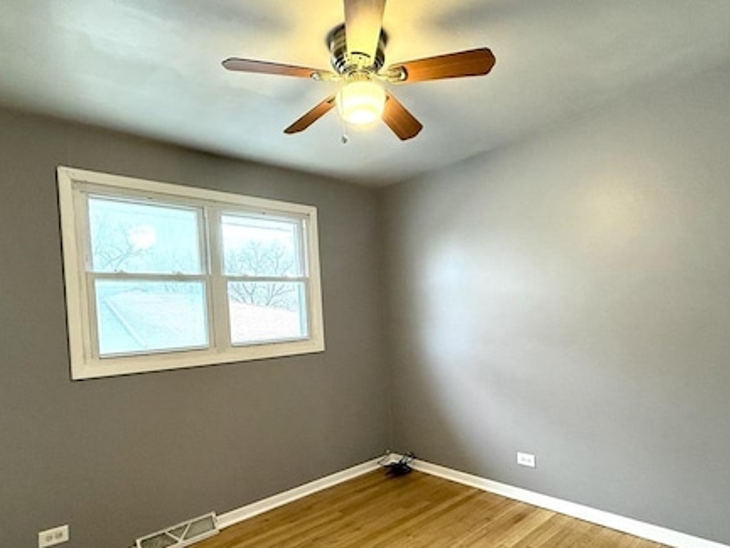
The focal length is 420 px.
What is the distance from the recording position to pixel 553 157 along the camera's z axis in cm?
292

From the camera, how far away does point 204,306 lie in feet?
9.81

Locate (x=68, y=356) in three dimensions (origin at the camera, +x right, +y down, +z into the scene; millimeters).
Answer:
(-1667, 484, 2371)

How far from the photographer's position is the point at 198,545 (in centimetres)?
254

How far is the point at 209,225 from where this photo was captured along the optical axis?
307 centimetres

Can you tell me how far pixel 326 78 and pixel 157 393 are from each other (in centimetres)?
211

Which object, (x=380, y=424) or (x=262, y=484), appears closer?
(x=262, y=484)

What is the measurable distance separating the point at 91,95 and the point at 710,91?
3.19 m

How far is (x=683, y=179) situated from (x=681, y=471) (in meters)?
1.63

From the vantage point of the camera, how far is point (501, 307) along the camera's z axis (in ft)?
10.4

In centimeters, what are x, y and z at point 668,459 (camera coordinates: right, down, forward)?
(176, 108, 231)

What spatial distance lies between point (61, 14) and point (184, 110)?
2.56ft

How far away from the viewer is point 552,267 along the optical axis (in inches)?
114

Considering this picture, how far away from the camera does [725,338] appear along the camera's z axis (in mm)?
2182

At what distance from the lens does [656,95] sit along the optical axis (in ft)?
8.25

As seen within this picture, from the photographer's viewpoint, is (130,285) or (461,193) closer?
(130,285)

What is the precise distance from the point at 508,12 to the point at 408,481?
3.22 metres

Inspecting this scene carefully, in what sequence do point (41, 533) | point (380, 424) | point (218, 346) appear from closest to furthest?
point (41, 533) < point (218, 346) < point (380, 424)

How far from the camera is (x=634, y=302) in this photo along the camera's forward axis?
2512 millimetres

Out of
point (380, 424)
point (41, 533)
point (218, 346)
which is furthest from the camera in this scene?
point (380, 424)

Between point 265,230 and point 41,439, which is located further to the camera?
point 265,230

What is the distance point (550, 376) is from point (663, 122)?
165cm

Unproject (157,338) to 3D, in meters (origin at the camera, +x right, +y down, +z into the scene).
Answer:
(-1.35, 0.44, 2.76)
